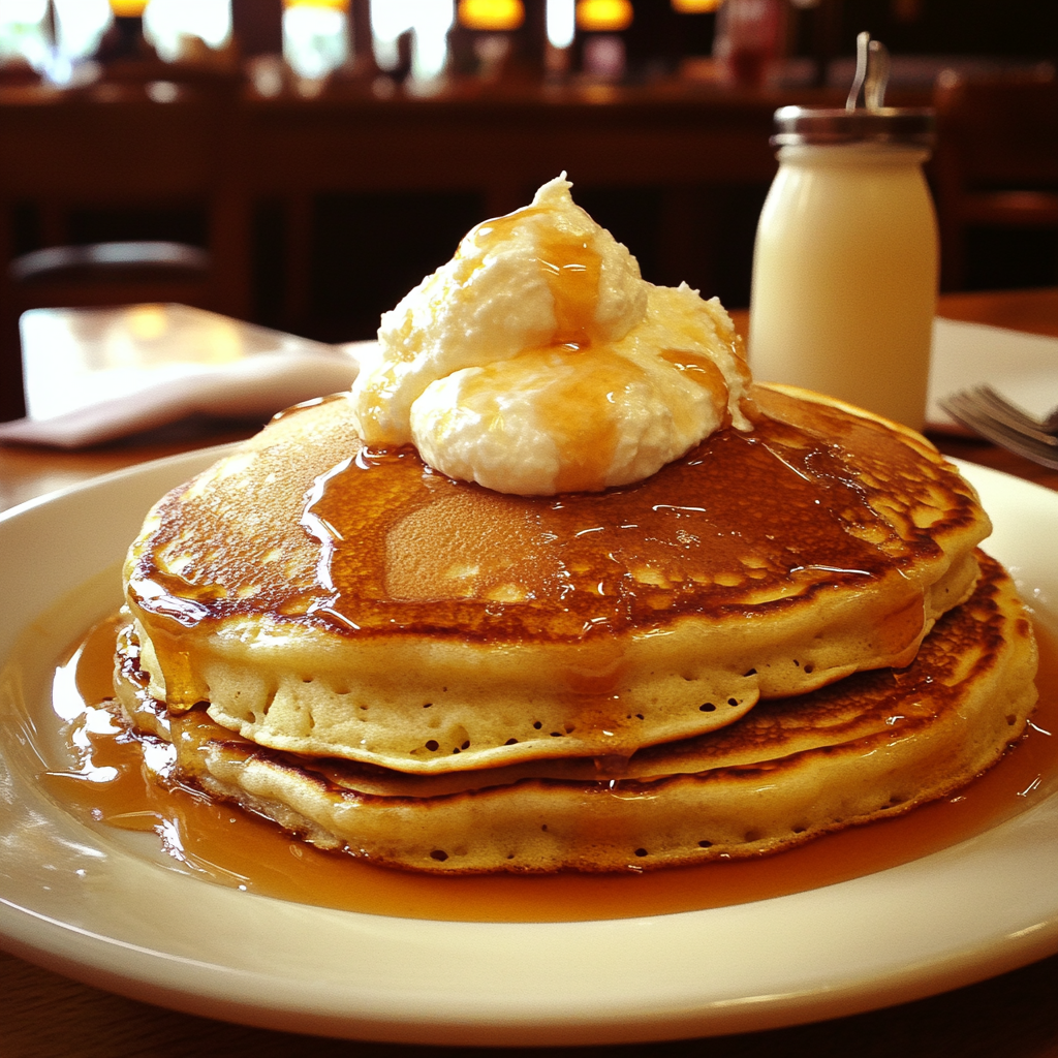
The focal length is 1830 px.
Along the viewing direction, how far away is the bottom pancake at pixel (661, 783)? Roughly 31.3 cm
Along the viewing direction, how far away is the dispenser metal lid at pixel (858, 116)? Roughly 51.1 cm
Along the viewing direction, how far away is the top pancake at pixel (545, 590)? Roughly 32.0 cm
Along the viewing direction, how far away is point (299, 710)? Roughly 32.3 cm
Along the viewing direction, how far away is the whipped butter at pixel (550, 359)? Roughly 35.4 cm
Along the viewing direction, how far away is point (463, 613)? Roughly 31.6 cm
